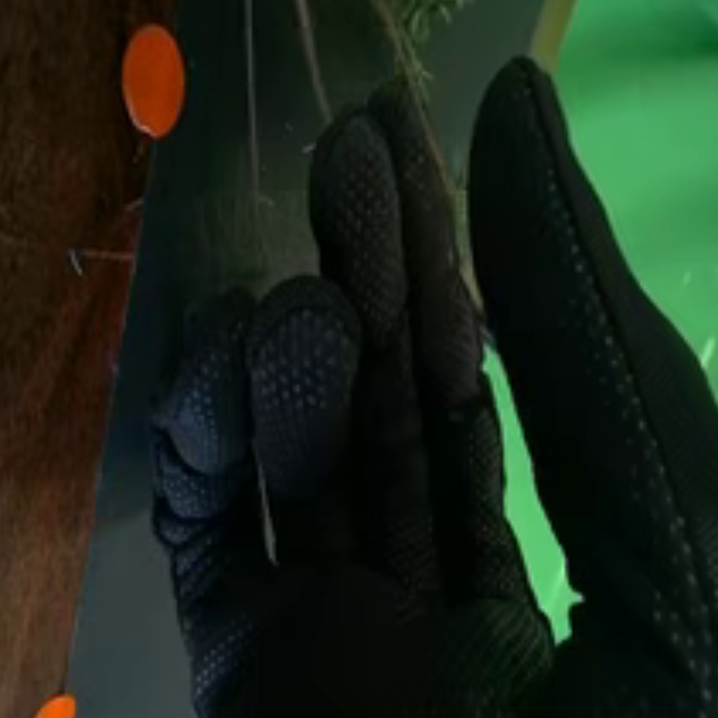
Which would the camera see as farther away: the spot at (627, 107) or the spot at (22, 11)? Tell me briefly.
The spot at (627, 107) is farther.
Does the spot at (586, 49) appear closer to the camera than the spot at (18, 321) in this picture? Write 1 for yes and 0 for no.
0
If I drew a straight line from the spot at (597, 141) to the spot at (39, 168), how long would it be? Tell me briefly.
Close to 50.2 in.
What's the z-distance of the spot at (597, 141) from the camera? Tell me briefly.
Roughly 41.7 in from the viewpoint.
